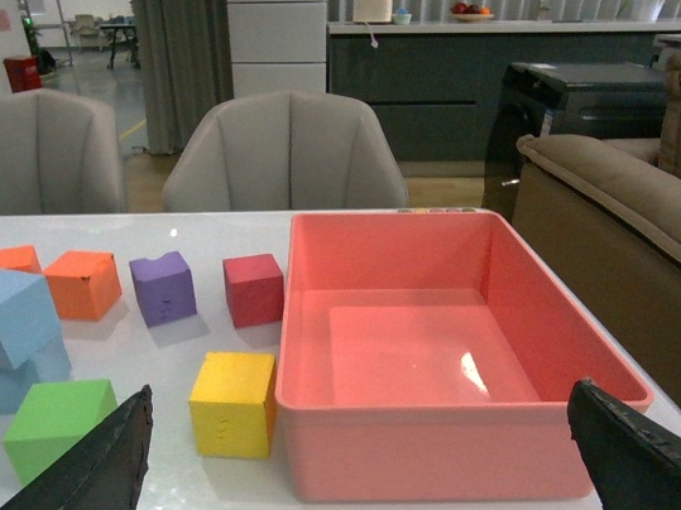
- the green block seen at [58, 412] vertical offset from gripper line, gripper frame (centimeters): down: 20.3
- depth reading for the green block seen at [58, 412] (centimeters): 37.8
- gripper lateral delta to the green block seen at [58, 412] (centimeters): left: 19.0
